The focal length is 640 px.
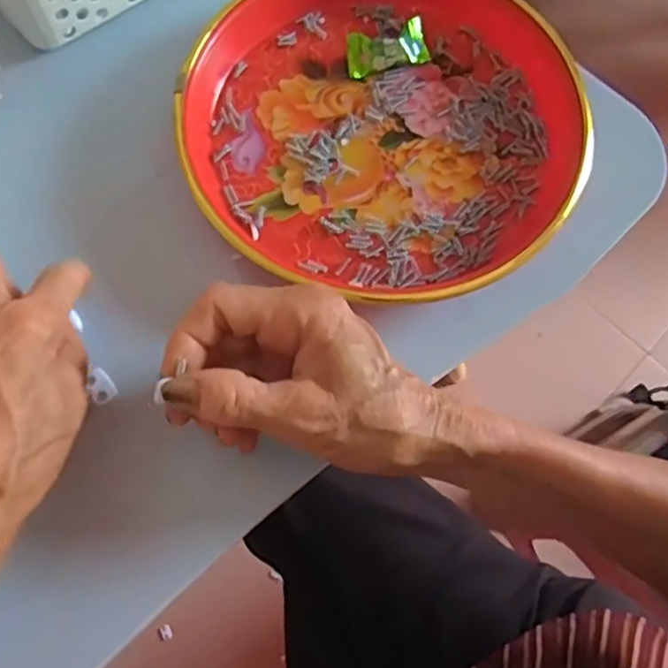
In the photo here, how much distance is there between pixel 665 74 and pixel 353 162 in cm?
136.5

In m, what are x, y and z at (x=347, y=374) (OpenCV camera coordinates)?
(0.005, 0.016, 0.255)

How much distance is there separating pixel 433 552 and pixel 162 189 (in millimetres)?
292

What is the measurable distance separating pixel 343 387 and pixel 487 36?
0.831ft

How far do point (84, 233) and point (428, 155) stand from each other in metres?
0.198

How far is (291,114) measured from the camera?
364 millimetres

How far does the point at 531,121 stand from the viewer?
36.4 centimetres

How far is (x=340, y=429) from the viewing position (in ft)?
0.826

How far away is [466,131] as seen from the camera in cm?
36.3

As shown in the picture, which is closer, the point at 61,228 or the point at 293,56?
the point at 61,228

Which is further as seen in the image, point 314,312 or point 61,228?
point 61,228

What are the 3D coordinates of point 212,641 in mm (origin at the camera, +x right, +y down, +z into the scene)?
(-174, 438, 934)

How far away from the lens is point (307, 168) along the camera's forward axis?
1.155 ft

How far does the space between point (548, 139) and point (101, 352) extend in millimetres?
273

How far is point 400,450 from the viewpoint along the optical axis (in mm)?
260

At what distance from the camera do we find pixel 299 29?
0.381 metres

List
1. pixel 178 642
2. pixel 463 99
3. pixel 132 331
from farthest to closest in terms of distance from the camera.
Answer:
pixel 178 642
pixel 463 99
pixel 132 331

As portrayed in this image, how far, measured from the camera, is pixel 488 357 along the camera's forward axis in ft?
3.531

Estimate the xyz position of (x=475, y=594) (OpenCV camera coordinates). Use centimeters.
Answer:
(9.2, 16.9, 43.0)

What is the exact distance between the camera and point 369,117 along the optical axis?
14.37 inches

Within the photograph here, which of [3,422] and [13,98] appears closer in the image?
[3,422]

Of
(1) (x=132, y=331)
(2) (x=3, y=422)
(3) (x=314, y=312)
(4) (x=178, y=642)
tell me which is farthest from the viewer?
(4) (x=178, y=642)

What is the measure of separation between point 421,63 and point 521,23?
2.38 inches
